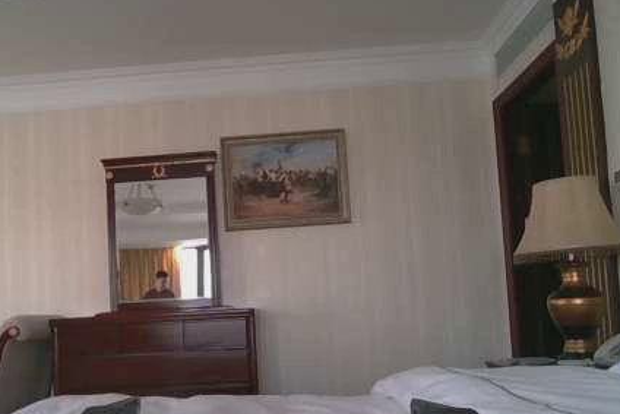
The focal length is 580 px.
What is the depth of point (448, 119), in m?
3.62
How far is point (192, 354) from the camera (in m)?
3.15
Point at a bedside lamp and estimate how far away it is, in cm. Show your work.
Pixel: (572, 228)
Opposite edges: (536, 183), (603, 315)
Span in pixels = √((603 - 536)² + (315 - 183)²) = 148 px
Physical span ≈ 57.9 cm
Depth = focal length × physical span / span in pixels = 580 × 57.9 / 148 = 226.9 cm
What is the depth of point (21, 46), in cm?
331.9
